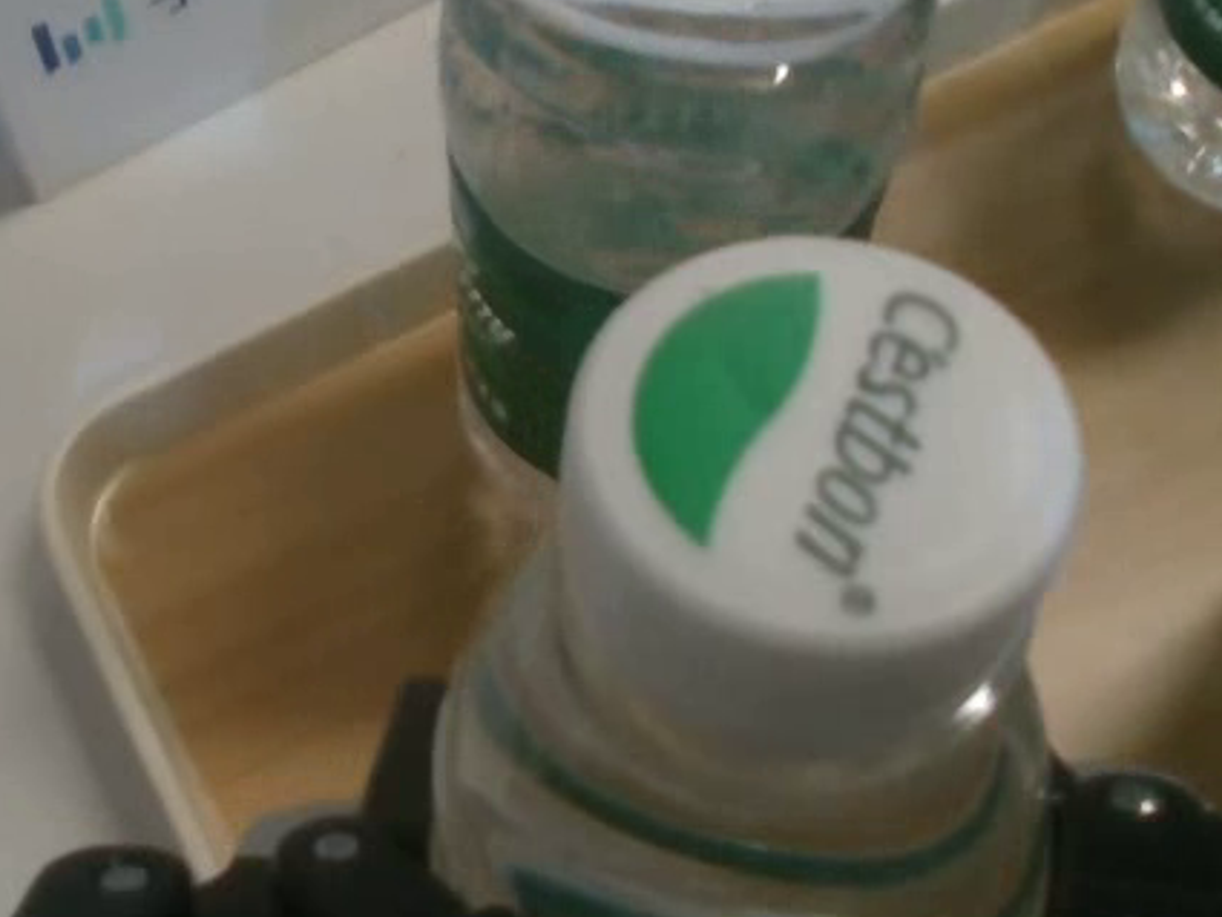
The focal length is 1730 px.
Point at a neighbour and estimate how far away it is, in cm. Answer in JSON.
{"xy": [685, 24], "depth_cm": 18.6}
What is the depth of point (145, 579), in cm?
30.7
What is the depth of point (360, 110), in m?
0.351
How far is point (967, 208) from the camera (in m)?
0.337
